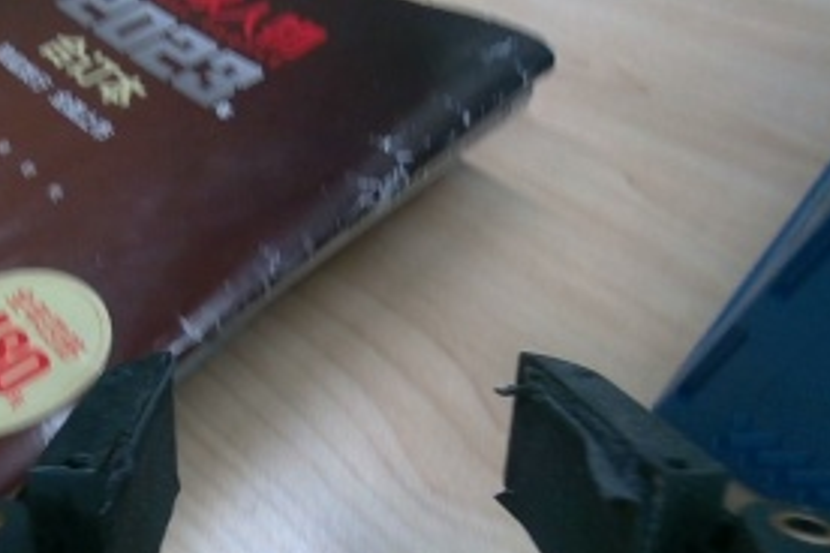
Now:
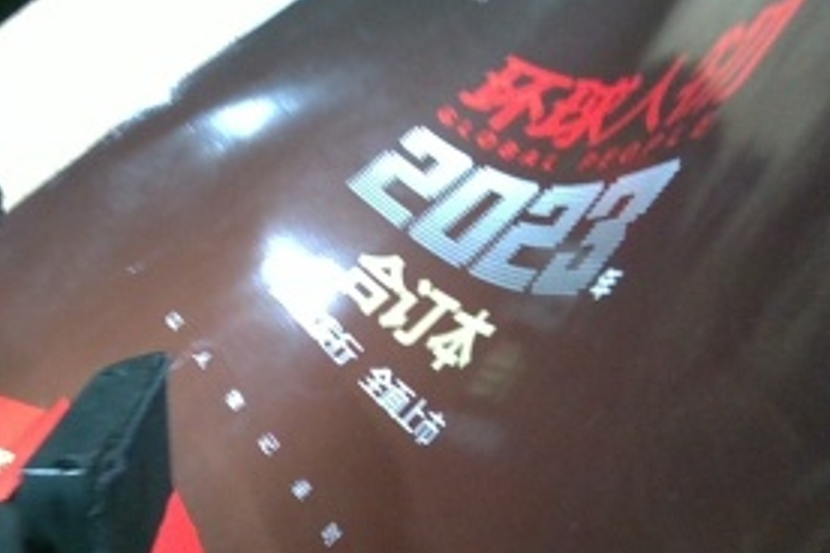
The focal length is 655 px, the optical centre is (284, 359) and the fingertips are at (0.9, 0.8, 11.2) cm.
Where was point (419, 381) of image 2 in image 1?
[93, 106]
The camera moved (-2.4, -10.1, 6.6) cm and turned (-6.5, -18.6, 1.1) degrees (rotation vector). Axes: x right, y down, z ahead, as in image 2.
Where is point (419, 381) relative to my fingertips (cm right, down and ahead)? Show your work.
Match in image 1: (93, 106)
Lens distortion: small
Corrected for the turn = (93, 106) rotated by (6.5, 18.6, -1.1) degrees = (301, 31)
Shift in y = 31 - 381 = -350 px
Pixels from centre = 31 - 359 = -328 px
Depth = (focal length · move down - pixels from centre · move ahead) / shift = (655 · (-10.1) - (-328) · 6.6) / (-350) = (-6615.5 - (-2164.8)) / (-350) = -4450.7 / (-350) = 12.7 cm
Right of the camera = (x - centre x) · depth / focal length = (419 - 284) · 12.7 / 655 = 2.6 cm
Down from the camera = (y - centre y) · depth / focal length = (381 - 359) · 12.7 / 655 = 0.4 cm
From the fingertips = (right, down, depth) - fingertips = (2.6, 0.4, 12.7) - (0.9, 0.8, 11.2) = (1.7, -0.4, 1.5) cm
Would closing now pinch that exact spot? no
